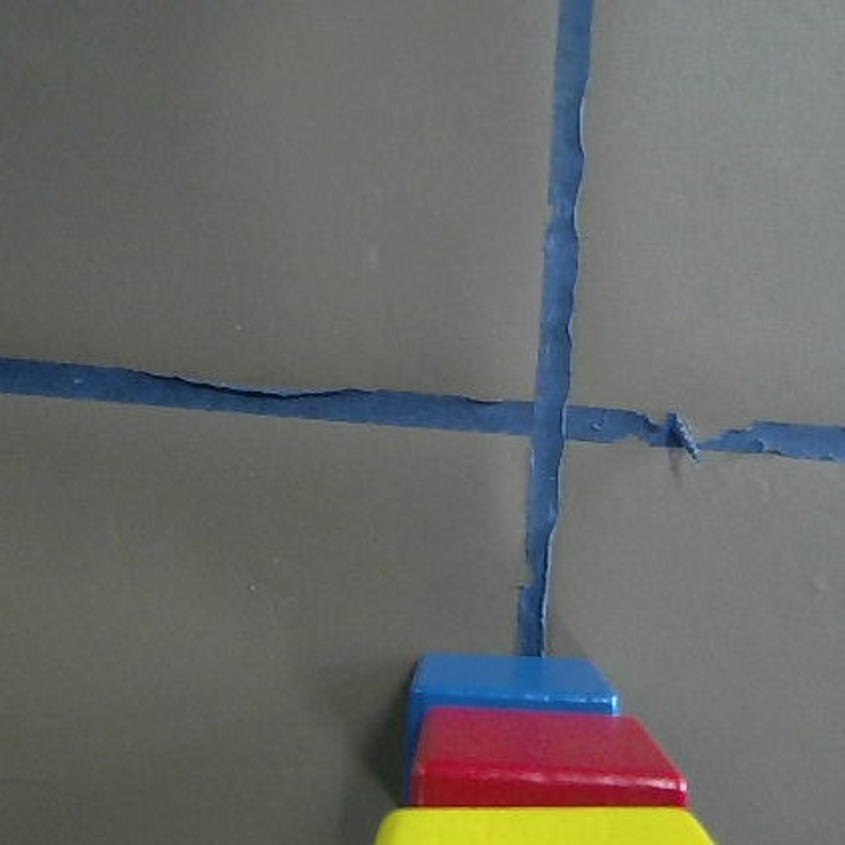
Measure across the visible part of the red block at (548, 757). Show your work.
Physical size ≈ 4.9 cm
Endpoints: (418, 756), (667, 758)
Size in the image = sqrt((667 - 418)^2 + (758 - 756)^2) = 249 px
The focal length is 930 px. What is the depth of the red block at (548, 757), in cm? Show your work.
Depth = focal length * physical size / size in the image = 930 * 4.9 / 249 = 18.3 cm
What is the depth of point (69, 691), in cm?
26.3
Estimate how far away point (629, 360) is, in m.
0.268
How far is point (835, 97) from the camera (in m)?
0.271
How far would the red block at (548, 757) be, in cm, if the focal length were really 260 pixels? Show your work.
Depth = focal length * physical size / size in the image = 260 * 4.9 / 249 = 5.1 cm
